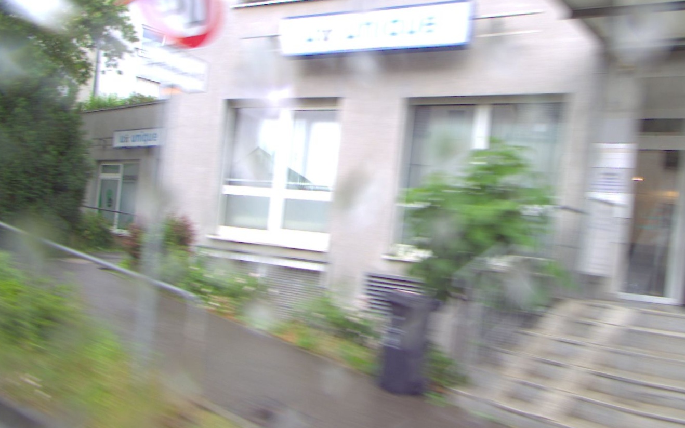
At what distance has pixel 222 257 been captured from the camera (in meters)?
8.33

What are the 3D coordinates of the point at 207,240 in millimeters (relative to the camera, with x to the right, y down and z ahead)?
(-2393, 477, 9532)

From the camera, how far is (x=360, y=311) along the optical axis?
6.58 m

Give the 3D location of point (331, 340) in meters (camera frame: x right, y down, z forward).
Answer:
(-0.13, 1.47, 6.10)

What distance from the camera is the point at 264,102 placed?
3939 millimetres

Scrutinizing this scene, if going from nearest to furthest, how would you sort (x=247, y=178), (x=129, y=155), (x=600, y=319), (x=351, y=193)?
(x=600, y=319) < (x=351, y=193) < (x=247, y=178) < (x=129, y=155)

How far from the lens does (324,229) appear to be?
8618mm

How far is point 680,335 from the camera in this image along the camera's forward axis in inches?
171

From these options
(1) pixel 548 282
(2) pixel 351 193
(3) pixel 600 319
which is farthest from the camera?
(2) pixel 351 193

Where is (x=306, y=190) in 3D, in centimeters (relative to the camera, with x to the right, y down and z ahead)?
(-61, -39, 925)

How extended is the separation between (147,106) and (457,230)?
16419 mm

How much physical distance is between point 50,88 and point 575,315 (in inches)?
414

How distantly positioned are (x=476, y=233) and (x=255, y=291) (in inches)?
135

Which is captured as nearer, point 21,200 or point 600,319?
point 600,319

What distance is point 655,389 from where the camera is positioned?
378cm

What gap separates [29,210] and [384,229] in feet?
21.1

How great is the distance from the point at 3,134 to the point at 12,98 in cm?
70

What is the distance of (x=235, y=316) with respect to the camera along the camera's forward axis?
6879 mm

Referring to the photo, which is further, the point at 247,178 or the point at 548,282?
the point at 247,178

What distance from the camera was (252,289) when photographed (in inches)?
278

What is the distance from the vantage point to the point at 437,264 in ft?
17.7

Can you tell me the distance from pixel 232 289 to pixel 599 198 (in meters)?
5.04

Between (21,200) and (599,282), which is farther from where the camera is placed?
(21,200)
